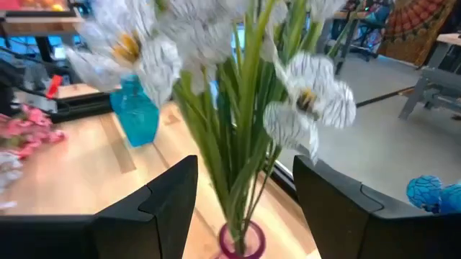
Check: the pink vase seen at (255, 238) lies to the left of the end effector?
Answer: No
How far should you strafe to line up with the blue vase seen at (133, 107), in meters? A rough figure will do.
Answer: left by 0.17
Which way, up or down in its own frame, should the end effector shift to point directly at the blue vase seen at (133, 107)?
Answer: down
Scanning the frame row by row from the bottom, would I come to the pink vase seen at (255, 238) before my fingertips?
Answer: Yes
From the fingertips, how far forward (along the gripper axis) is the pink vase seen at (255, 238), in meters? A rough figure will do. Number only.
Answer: 0.05
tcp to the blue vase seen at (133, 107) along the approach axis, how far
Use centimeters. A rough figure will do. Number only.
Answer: 28
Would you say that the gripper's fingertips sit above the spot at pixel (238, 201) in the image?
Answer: Yes
